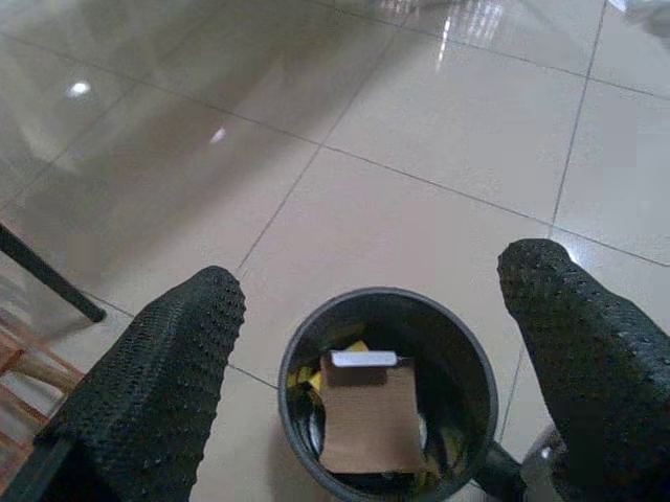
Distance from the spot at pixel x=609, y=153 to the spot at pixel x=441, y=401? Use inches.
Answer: Roughly 31.3 inches
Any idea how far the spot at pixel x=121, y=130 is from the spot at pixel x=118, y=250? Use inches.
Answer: Roughly 13.3 inches
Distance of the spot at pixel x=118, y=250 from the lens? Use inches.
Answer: Roughly 33.6 inches
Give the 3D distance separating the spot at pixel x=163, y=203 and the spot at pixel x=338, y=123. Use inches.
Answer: Roughly 17.7 inches
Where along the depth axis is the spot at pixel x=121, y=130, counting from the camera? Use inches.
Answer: Roughly 39.8 inches
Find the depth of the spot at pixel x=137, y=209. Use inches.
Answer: Roughly 35.5 inches
